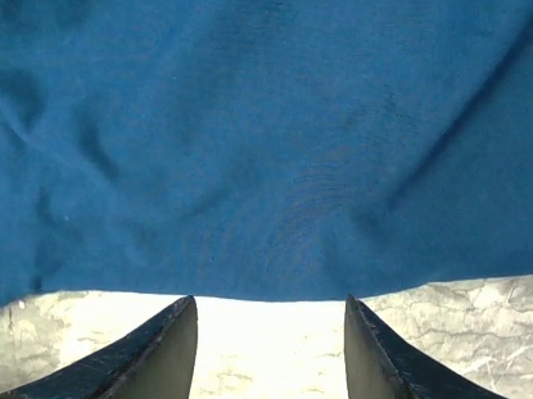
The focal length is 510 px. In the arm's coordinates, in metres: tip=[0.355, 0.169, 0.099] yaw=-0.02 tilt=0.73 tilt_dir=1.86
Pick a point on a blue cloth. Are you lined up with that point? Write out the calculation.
Blue cloth: at (269, 122)
Spot straight below the gripper: (326, 255)
Error right in the picture: about -0.026 m
Error up in the picture: about 0.058 m
Picture right, in the arm's axes = (cos(yaw), sin(yaw)) = (cos(-0.02), sin(-0.02)) = (1.000, -0.020)
Picture up, in the arm's axes = (-sin(yaw), cos(yaw)) = (0.020, 1.000)
Move = error right * picture right + error up * picture up = -0.026 * (1.000, -0.020) + 0.058 * (0.020, 1.000) = (-0.025, 0.059) m
Target = tip + move = (0.355, 0.169) + (-0.025, 0.059) = (0.330, 0.228) m
Length of the move = sqrt((-0.025)^2 + 0.059^2) = 0.064 m
Lined up (within 0.02 m)? 0.064 >= 0.02, so no
